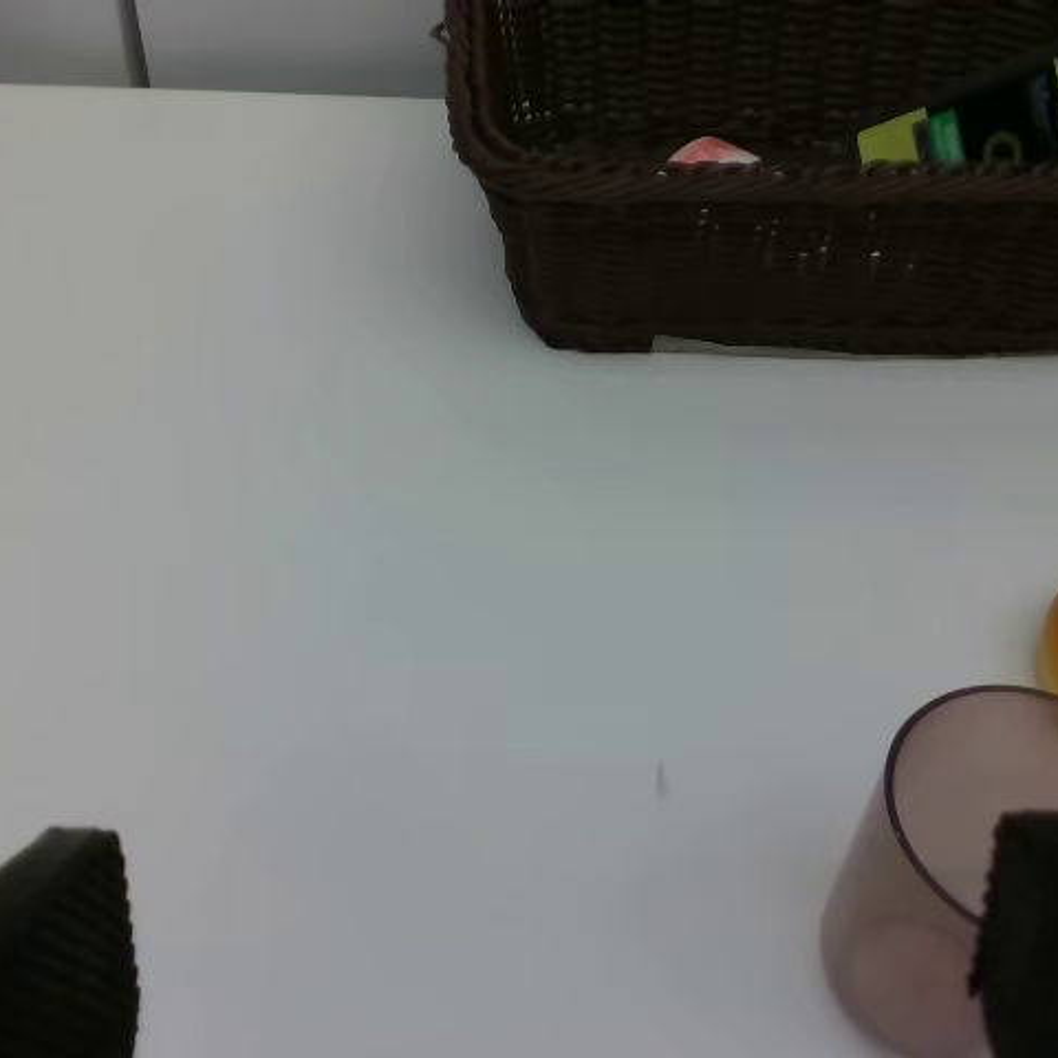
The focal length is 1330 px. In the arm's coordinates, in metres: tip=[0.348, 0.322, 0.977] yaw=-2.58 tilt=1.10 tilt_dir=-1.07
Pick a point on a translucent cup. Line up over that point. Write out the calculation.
Translucent cup: at (979, 754)
Going straight down, the gripper lands: below the image
Error right in the image ≈ 0.133 m
Error up in the image ≈ 0.118 m
Image right, in the arm's axes = (cos(yaw), sin(yaw)) = (cos(-2.58), sin(-2.58)) = (-0.846, -0.533)
Image up, in the arm's axes = (-sin(yaw), cos(yaw)) = (0.533, -0.846)
Move = error right * image right + error up * image up = 0.133 * (-0.846, -0.533) + 0.118 * (0.533, -0.846) = (-0.050, -0.171) m
New position = tip + move = (0.348, 0.322) + (-0.050, -0.171) = (0.298, 0.151) m
Distance to move = sqrt((-0.050)^2 + (-0.171)^2) = 0.178 m
Lined up before the move (within 0.02 m)? 0.178 >= 0.02, so no
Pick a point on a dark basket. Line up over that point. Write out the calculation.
Dark basket: at (812, 252)
Going straight down, the gripper lands: below the image
Error right in the image ≈ 0.130 m
Error up in the image ≈ 0.341 m
Image right, in the arm's axes = (cos(yaw), sin(yaw)) = (cos(-2.58), sin(-2.58)) = (-0.846, -0.533)
Image up, in the arm's axes = (-sin(yaw), cos(yaw)) = (0.533, -0.846)
Move = error right * image right + error up * image up = 0.130 * (-0.846, -0.533) + 0.341 * (0.533, -0.846) = (0.072, -0.358) m
New position = tip + move = (0.348, 0.322) + (0.072, -0.358) = (0.420, -0.036) m
Distance to move = sqrt(0.072^2 + (-0.358)^2) = 0.365 m
Lined up before the move (within 0.02 m)? 0.365 >= 0.02, so no
